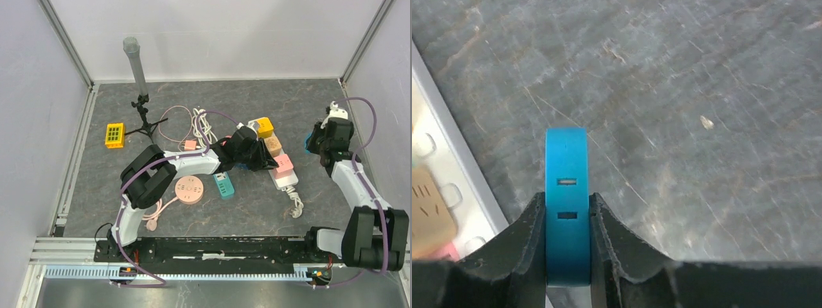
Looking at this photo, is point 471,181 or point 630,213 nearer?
point 471,181

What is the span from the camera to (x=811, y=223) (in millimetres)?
247

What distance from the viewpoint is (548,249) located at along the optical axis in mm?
116

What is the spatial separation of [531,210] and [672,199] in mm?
152

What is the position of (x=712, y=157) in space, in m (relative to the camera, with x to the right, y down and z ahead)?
(0.067, 0.002, 0.252)

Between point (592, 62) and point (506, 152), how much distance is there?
9.5 cm

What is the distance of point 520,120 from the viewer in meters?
0.257

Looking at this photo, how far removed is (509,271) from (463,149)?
0.200 meters

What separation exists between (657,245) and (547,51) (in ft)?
0.548

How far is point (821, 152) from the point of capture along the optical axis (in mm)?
250

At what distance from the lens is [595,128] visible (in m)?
0.255

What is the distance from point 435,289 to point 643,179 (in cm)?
22.4

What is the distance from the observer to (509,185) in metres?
0.255

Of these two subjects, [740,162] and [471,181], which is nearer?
[471,181]

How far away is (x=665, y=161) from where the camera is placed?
0.252 metres

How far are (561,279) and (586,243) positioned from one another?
1.6cm

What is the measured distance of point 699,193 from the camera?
0.250m

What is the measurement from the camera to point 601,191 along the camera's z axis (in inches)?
9.93

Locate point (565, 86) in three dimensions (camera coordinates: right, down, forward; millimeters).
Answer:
(-40, -51, 258)

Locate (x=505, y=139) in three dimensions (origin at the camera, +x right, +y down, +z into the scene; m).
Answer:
(-0.087, -0.011, 0.257)
